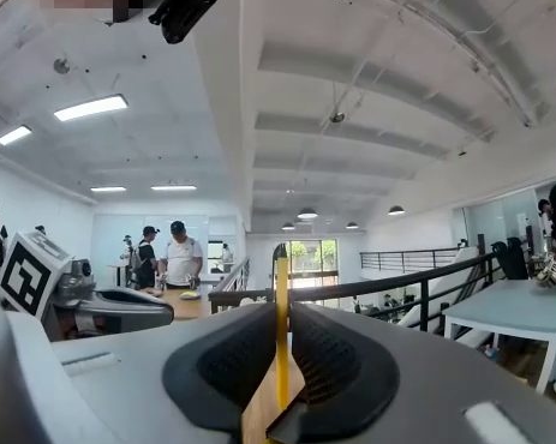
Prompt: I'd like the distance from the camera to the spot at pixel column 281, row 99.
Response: 266.3 cm

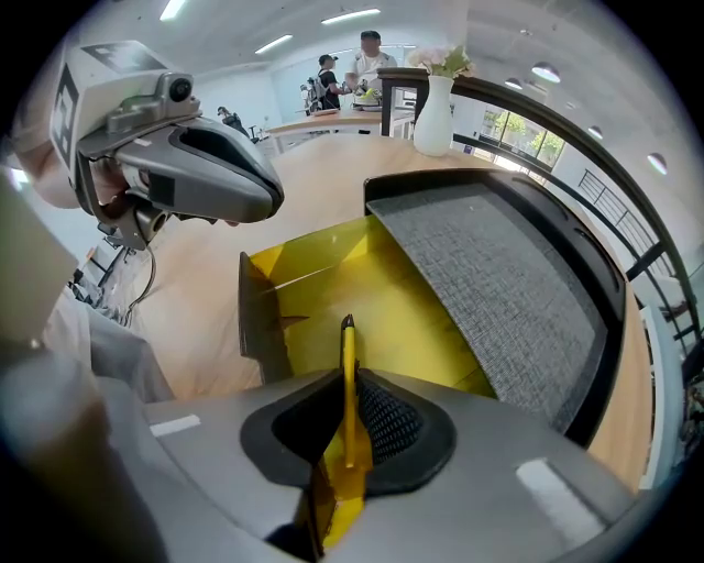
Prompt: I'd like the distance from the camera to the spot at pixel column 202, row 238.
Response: 23.4 cm

